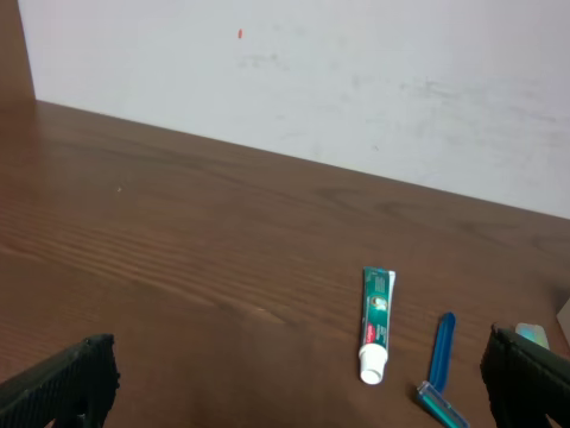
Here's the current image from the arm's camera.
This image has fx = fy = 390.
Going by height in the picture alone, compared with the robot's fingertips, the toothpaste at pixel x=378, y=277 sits higher.
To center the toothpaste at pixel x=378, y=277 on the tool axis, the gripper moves 82 millimetres right and 145 millimetres down.
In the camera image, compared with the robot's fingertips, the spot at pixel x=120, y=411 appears lower.
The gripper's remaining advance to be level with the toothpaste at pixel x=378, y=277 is 237 millimetres.
